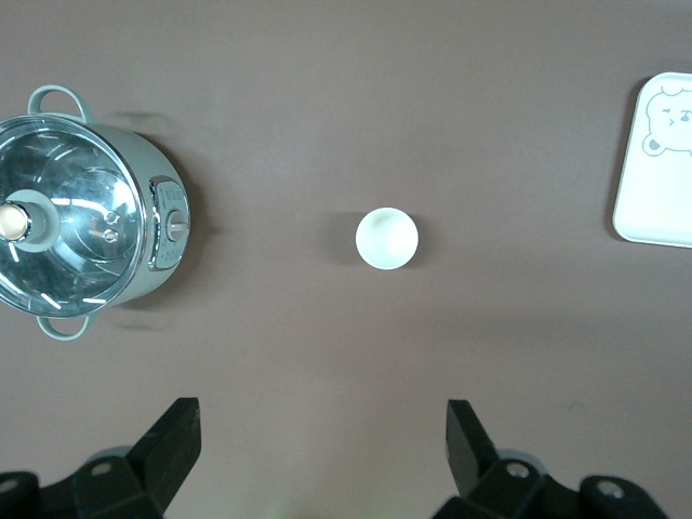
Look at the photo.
A string stretched from the surface at column 400, row 213 to the surface at column 476, row 264 would measure 16.0 centimeters.
The surface at column 350, row 132 is at a depth of 58.6 centimeters.
The real-world distance between the surface at column 648, row 136 and the surface at column 320, row 462 is approximately 66.9 centimeters.
